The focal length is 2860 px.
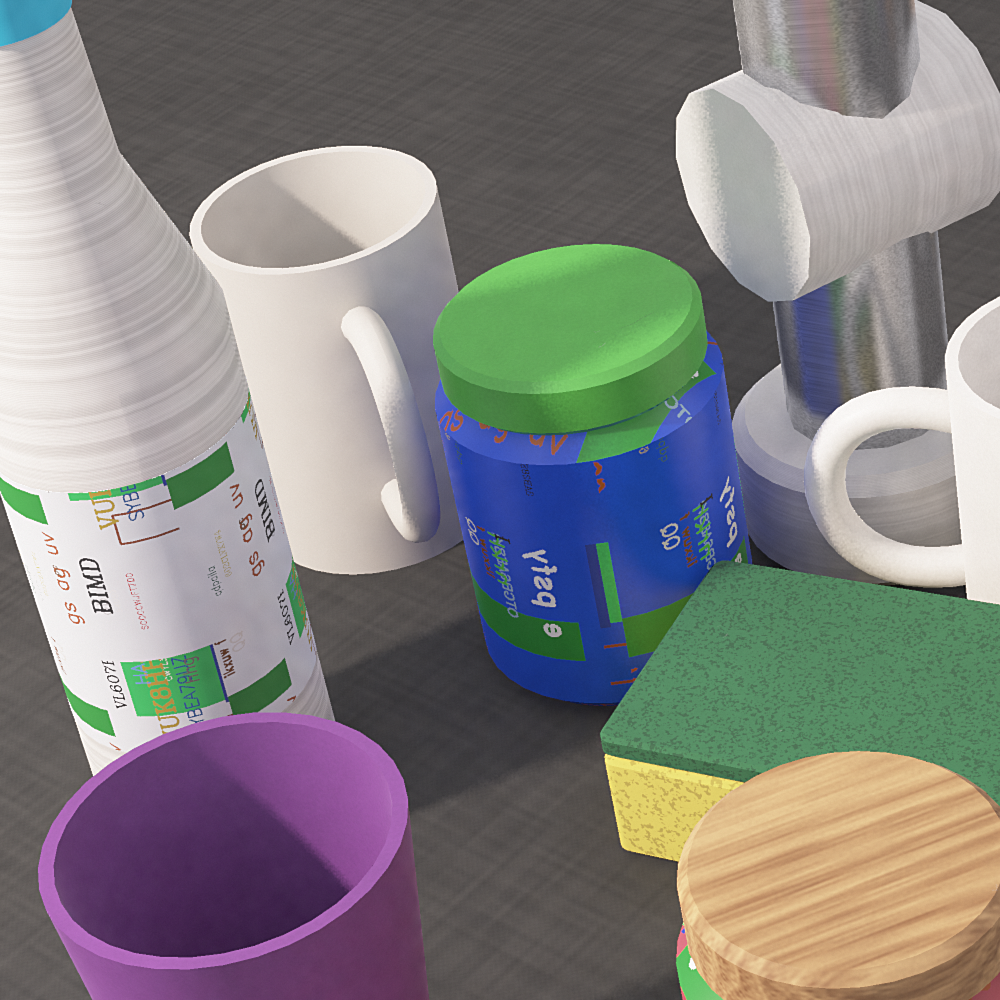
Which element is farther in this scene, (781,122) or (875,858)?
(781,122)

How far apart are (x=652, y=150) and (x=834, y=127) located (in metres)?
0.279

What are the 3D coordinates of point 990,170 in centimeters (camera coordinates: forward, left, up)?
(68.9, -11.8, 7.9)

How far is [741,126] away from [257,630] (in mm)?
163

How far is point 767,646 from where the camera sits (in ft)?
2.173

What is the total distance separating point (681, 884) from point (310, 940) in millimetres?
74

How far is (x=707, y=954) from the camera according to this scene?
0.470m

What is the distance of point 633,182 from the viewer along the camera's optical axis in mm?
927

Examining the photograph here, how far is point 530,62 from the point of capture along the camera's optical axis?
3.317 ft

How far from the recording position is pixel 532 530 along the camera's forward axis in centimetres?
67.7

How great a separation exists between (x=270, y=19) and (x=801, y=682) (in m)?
0.506

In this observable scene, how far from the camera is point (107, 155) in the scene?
0.599 m

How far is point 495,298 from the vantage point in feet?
2.262

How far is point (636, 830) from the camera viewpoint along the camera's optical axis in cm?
65.9

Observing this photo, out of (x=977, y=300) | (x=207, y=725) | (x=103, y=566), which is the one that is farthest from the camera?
(x=977, y=300)

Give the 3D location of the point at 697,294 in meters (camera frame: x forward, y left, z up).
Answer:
(0.678, -0.047, 0.049)

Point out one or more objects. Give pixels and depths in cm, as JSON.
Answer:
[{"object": "jar", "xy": [586, 460], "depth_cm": 66.2}]

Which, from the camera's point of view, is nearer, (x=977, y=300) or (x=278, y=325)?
(x=278, y=325)
